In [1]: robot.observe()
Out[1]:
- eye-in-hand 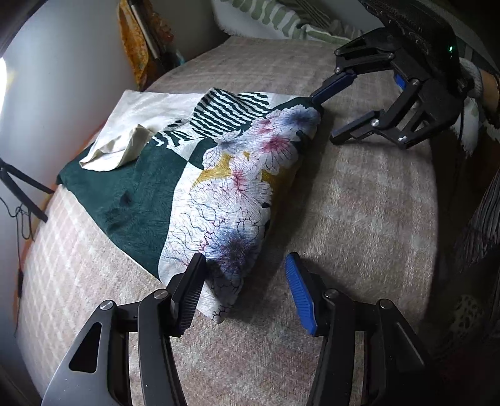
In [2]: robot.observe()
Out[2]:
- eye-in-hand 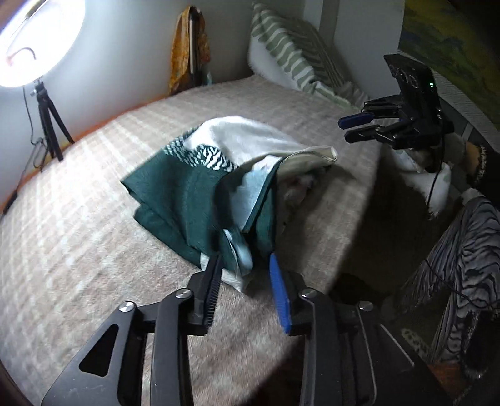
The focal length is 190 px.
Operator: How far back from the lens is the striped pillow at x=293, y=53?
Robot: 53.0 centimeters
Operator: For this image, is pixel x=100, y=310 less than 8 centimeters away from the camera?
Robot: no
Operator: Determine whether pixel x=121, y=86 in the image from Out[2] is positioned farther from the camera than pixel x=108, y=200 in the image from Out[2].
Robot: yes
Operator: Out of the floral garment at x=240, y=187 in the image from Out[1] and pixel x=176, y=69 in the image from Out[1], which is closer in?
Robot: the floral garment at x=240, y=187 in the image from Out[1]
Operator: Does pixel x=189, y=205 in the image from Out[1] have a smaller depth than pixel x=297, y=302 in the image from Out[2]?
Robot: no
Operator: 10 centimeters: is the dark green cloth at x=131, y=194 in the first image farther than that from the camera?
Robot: yes
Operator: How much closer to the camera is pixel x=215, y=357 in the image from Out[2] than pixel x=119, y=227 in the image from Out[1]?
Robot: 4.3 centimeters
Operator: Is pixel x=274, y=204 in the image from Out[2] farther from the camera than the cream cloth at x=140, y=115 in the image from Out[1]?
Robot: no
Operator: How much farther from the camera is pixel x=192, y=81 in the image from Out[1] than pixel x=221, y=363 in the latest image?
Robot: 20.5 centimeters
